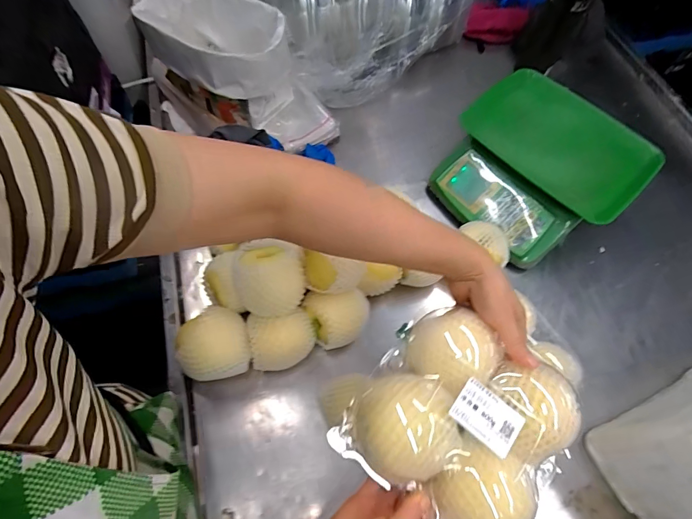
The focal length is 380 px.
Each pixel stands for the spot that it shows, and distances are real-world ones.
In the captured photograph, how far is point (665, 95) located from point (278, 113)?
83.1cm

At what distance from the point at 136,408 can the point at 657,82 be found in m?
1.143

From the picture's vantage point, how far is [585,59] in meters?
0.903

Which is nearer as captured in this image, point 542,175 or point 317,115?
point 542,175

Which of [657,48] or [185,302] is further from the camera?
[657,48]

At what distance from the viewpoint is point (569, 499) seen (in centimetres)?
50.0

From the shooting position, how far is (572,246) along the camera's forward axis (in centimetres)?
66.8

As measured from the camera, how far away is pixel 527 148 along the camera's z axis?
0.657 meters

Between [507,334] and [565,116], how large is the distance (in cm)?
46.9

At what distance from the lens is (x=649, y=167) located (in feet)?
1.972

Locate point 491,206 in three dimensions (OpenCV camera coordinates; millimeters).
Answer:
(243, -89, 641)

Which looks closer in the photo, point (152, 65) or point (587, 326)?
point (587, 326)

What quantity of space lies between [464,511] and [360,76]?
74.8 centimetres

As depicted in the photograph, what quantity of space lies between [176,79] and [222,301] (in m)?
0.434

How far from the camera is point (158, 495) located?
0.800ft

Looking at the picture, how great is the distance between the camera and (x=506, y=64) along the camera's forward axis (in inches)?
34.63

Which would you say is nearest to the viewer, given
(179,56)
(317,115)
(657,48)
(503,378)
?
(503,378)

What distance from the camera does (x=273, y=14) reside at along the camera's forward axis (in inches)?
23.51

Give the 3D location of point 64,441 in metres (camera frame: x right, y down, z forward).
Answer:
(-0.144, 0.093, 0.196)

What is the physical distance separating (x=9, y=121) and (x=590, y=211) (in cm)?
67.3

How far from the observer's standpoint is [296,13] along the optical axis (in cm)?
64.7

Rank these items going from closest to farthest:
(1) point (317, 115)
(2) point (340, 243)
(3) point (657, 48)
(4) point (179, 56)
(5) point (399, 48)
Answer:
(2) point (340, 243) → (4) point (179, 56) → (1) point (317, 115) → (5) point (399, 48) → (3) point (657, 48)

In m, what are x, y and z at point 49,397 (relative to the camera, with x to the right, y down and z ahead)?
(-0.148, 0.069, 0.192)
